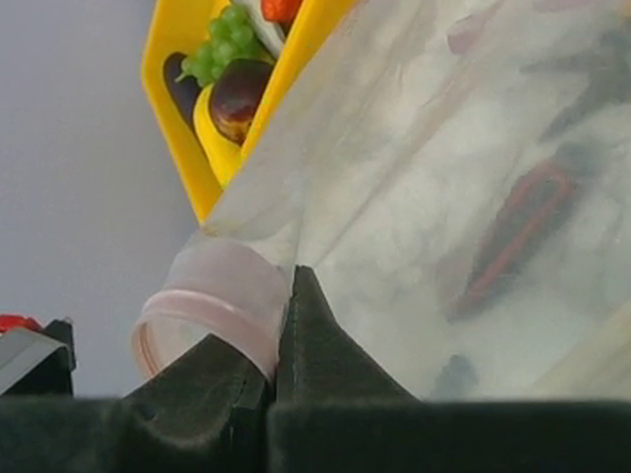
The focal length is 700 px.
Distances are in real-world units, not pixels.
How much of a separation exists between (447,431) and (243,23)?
62.1cm

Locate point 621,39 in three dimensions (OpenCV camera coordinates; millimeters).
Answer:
(153, -99, 341)

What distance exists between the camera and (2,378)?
0.25 meters

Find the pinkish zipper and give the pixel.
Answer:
[210,296]

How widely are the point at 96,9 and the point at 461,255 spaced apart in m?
0.68

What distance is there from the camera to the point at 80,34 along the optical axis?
0.85m

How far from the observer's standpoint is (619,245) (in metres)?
0.34

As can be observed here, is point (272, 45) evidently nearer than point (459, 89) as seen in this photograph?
No

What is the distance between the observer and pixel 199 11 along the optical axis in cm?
73.3

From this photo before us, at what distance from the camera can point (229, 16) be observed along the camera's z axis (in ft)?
2.04

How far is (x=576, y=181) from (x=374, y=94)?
0.373ft

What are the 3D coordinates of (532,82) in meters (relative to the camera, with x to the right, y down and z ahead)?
(0.114, -0.081, 0.361)

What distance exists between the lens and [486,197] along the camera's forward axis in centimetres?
36.8

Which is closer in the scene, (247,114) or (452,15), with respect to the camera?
(452,15)

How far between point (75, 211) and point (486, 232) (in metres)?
0.57

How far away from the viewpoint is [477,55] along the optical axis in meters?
0.37

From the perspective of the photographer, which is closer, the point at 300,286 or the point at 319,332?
the point at 319,332

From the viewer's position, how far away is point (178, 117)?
760 millimetres
